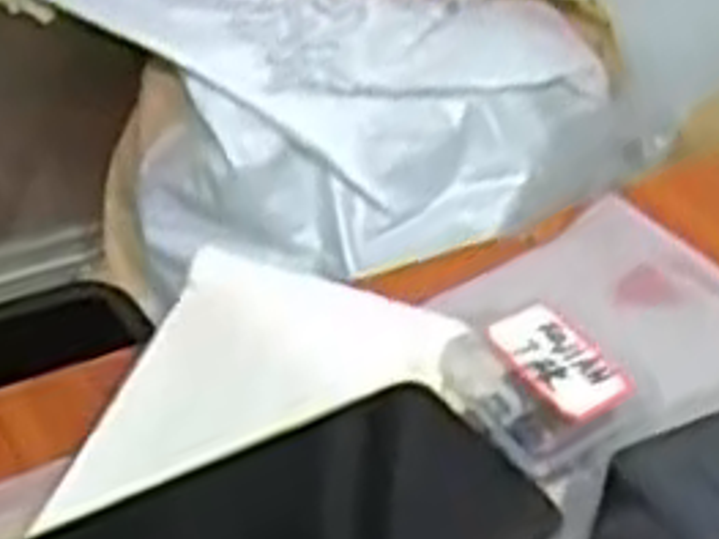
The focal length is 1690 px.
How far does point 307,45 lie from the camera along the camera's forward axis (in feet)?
3.791

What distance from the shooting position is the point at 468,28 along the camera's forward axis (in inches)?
46.20

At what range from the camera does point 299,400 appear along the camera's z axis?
0.551 meters

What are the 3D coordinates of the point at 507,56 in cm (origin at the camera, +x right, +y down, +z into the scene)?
(10.4, -15.0, 119.2)

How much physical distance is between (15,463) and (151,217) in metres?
0.712

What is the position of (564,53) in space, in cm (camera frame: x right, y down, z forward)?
(14.5, -15.3, 120.1)

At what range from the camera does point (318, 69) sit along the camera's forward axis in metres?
1.161

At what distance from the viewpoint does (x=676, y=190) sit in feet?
2.377

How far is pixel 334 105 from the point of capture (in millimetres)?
1172

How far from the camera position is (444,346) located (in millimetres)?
575

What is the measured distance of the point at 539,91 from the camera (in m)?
1.197

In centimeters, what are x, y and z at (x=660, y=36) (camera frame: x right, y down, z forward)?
(25.8, -20.0, 145.5)

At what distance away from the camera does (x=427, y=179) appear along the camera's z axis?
118.6cm

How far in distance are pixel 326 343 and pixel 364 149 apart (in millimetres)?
626

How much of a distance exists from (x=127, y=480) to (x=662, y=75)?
1042 mm

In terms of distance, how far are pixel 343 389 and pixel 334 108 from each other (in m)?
0.631

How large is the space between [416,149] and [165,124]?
20.8 cm
